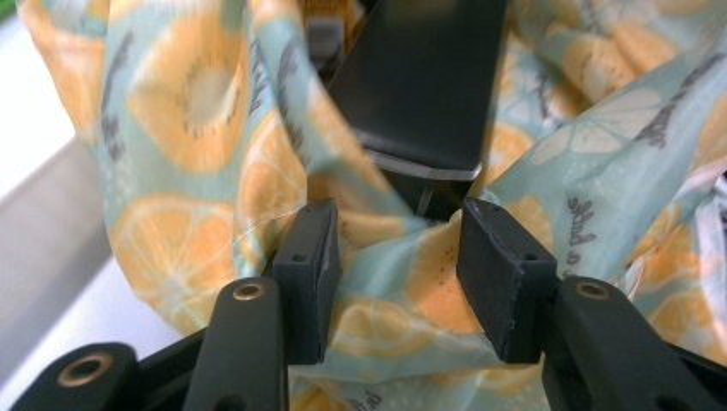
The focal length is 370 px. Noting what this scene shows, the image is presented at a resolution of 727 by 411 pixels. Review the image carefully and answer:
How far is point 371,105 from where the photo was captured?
0.119 m

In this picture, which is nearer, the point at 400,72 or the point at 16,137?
the point at 400,72

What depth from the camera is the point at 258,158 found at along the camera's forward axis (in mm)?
82

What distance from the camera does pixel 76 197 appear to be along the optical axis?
0.410 feet

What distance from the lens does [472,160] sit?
0.339 ft

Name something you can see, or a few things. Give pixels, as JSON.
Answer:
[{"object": "bag", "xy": [198, 161]}]

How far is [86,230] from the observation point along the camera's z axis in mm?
134

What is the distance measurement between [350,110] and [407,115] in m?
0.018

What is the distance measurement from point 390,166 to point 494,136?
0.316 ft

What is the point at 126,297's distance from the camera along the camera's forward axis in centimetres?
13.0

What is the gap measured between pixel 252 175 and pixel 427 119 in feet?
0.198

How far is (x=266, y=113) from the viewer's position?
3.33 inches

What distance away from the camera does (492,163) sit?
0.172 m

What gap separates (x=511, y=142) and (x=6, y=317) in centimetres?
20.5

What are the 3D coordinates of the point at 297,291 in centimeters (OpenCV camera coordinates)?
(-1.2, 1.6, 6.9)

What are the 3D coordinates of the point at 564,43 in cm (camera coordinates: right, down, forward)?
(10.4, -8.4, 19.1)

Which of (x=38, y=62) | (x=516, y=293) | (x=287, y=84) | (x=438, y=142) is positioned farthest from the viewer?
(x=38, y=62)

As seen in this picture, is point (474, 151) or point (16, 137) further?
point (16, 137)
